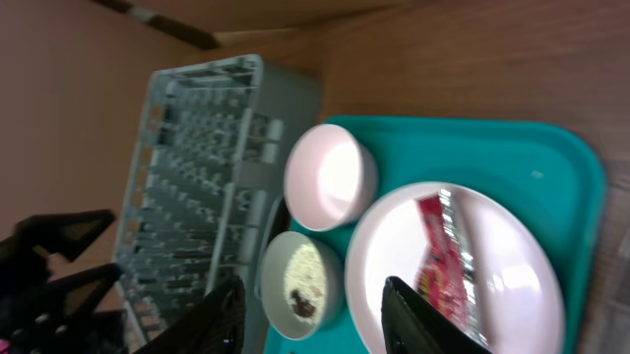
Query: Before grasping, in my camera's picture, do I need to go up or down to point straight at the plate located at (x=522, y=309)?
(A) up
(B) down
Result: B
Query: I need the distance from the fingertips to the small white cup located at (x=331, y=173).
(A) 17.2 cm
(B) 31.0 cm
(C) 5.3 cm
(D) 9.6 cm
Result: B
Query: What depth does the camera see the plate located at (x=522, y=309) at?
(A) 44.6 cm
(B) 23.9 cm
Result: B
Query: So is the plate located at (x=522, y=309) left of the fingers, or right of them?
(A) right
(B) left
Result: A
